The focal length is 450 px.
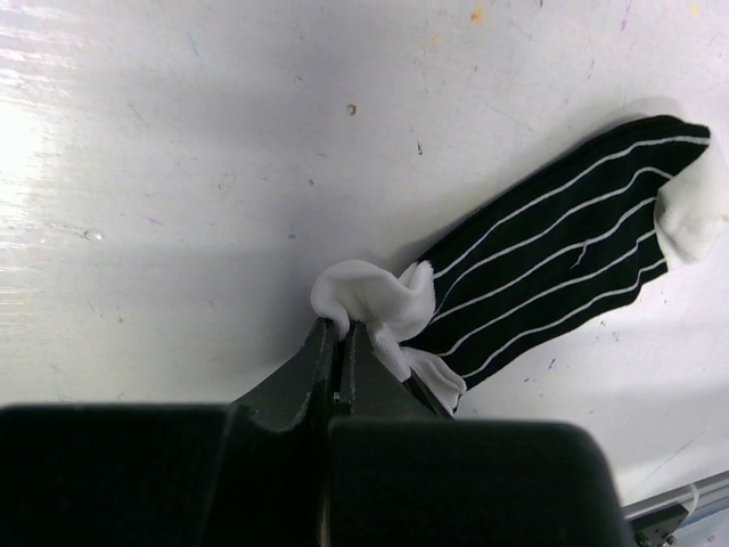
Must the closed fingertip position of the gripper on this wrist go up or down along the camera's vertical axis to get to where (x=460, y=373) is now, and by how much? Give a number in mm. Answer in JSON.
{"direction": "down", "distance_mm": 22}

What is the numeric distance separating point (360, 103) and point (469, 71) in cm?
3.6

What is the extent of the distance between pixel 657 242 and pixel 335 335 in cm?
16.0

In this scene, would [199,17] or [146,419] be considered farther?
[199,17]

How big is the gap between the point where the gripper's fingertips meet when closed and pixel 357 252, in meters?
0.026

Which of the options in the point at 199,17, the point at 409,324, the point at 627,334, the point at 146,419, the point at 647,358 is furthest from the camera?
the point at 647,358

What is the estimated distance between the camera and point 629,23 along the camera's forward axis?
0.474 ft

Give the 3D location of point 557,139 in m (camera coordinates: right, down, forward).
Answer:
(0.069, -0.048, 0.157)

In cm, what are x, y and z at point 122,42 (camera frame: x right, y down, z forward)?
(-5.2, -5.1, 9.6)

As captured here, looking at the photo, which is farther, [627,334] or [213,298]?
[627,334]

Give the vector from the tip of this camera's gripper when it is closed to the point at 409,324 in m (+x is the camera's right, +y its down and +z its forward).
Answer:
(0.022, -0.001, 0.006)

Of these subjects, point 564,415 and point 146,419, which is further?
point 564,415

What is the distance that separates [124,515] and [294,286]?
0.378 feet

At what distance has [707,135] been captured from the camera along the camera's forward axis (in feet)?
0.568

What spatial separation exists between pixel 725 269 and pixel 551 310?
0.144m

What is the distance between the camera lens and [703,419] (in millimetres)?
365

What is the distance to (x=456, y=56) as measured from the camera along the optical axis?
0.417ft

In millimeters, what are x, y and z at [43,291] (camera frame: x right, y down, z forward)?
(-83, 4, 114)

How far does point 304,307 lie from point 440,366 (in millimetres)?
61

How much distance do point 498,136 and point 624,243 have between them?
8.4 centimetres

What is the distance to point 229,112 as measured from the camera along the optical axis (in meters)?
0.111

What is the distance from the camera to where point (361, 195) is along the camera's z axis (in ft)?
0.451

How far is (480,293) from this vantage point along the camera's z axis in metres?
0.170

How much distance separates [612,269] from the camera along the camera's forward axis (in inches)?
7.56

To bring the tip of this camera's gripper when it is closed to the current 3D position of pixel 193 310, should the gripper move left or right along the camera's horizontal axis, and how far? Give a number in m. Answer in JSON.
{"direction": "left", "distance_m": 0.045}

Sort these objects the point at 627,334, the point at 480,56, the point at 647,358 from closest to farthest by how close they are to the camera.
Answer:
the point at 480,56 < the point at 627,334 < the point at 647,358

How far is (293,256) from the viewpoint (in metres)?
0.139
